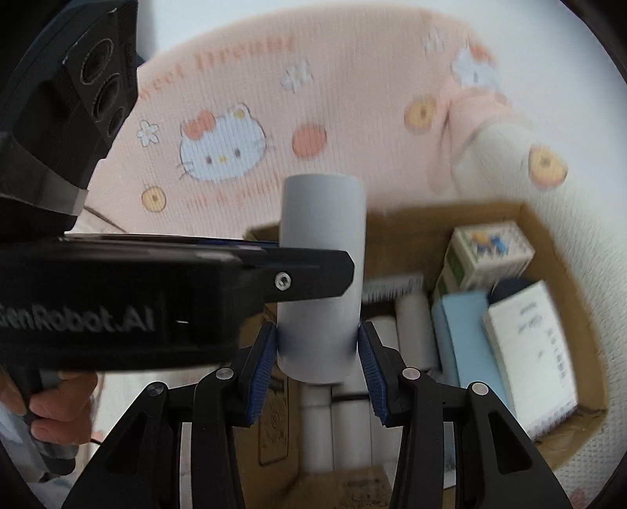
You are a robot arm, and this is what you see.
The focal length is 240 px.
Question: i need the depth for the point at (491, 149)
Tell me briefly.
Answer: Close to 213 mm.

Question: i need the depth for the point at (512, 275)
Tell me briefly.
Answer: Close to 180 mm.

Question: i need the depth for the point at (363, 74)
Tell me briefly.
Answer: Close to 299 mm.

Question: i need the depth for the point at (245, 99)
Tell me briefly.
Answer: Close to 322 mm.

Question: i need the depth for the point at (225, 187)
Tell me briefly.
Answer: Close to 435 mm.

